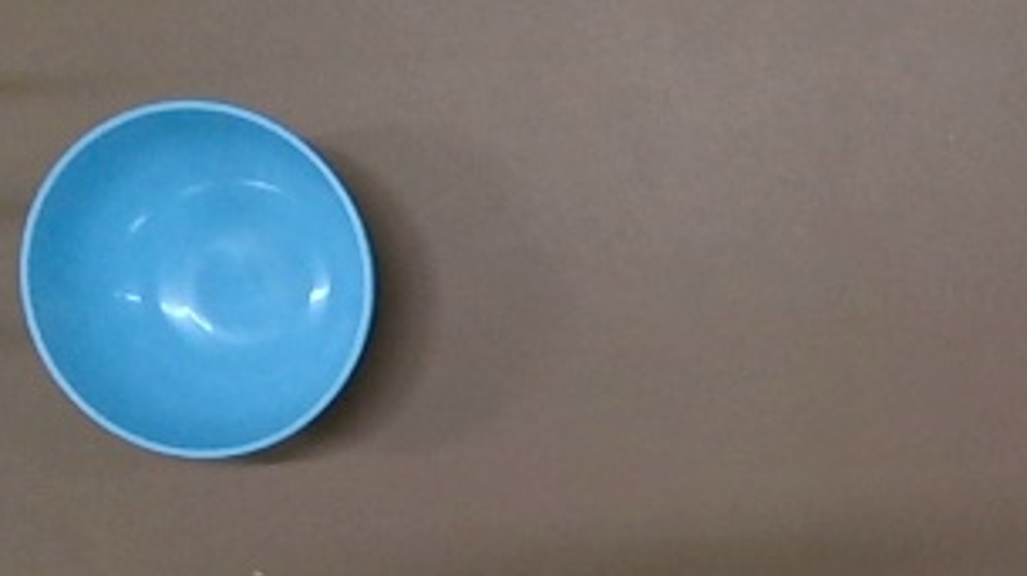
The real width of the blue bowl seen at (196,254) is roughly 0.131 m.
